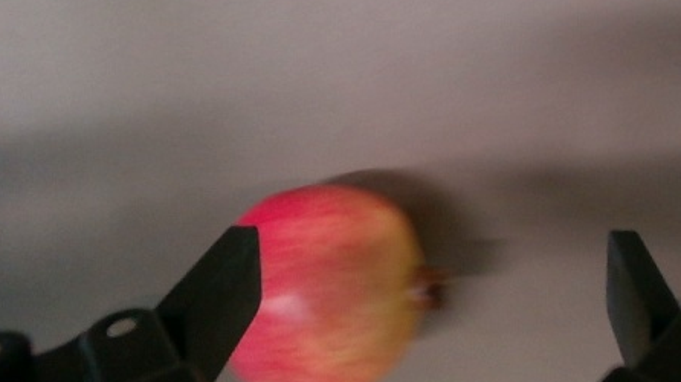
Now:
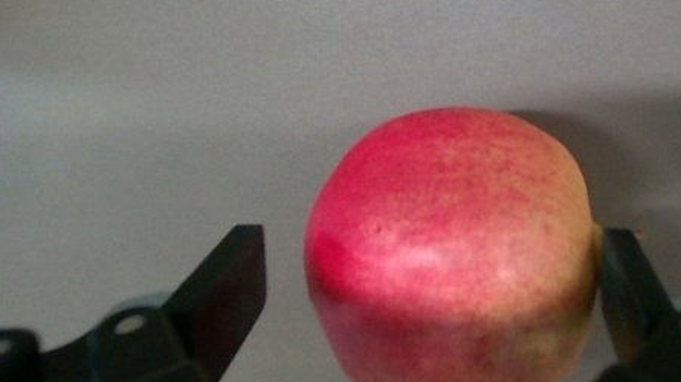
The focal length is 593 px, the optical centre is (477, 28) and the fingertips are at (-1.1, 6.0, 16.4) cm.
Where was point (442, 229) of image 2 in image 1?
[278, 289]
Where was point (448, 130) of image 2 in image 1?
[290, 211]
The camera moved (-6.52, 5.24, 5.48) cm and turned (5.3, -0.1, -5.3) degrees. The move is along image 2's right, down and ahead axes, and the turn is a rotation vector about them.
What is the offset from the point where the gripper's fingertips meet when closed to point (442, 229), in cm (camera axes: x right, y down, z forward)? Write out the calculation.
Match in image 1: (278, 289)
Lens distortion: small
Without the rotation = (278, 289) rotated by (-5.3, 0.1, 5.3) degrees = (243, 336)
Disparity in x = 243 - 442 = -199 px
Pixels from centre = 243 - 477 = -234 px
Depth = (focal length * move right - pixels from centre * move ahead) / disparity = (593 * (-6.52) - (-234) * 5.48) / (-199) = (-3866.36 - (-1282.32)) / (-199) = -2584.04 / (-199) = 13.0 cm
Right of the camera = (x - centre x) * depth / focal length = (442 - 477) * 13.0 / 593 = -0.8 cm
Down from the camera = (y - centre y) * depth / focal length = (229 - 28) * 13.0 / 593 = 4.4 cm
From the fingertips = (right, down, depth) - fingertips = (-0.8, 4.4, 13.0) - (-1.1, 6.0, 16.4) = (0.3, -1.6, -3.4) cm
Between the fingers? no
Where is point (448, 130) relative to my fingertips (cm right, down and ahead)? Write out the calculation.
Match in image 1: (290, 211)
Lens distortion: small
Without the rotation = (290, 211) rotated by (-5.3, 0.1, 5.3) degrees = (266, 254)
Disparity in x = 266 - 448 = -182 px
Pixels from centre = 266 - 477 = -211 px
Depth = (focal length * move right - pixels from centre * move ahead) / disparity = (593 * (-6.52) - (-211) * 5.48) / (-182) = (-3866.36 - (-1156.28)) / (-182) = -2710.08 / (-182) = 14.9 cm
Right of the camera = (x - centre x) * depth / focal length = (448 - 477) * 14.9 / 593 = -0.7 cm
Down from the camera = (y - centre y) * depth / focal length = (130 - 28) * 14.9 / 593 = 2.6 cm
From the fingertips = (right, down, depth) - fingertips = (-0.7, 2.6, 14.9) - (-1.1, 6.0, 16.4) = (0.4, -3.4, -1.5) cm
Between the fingers? no
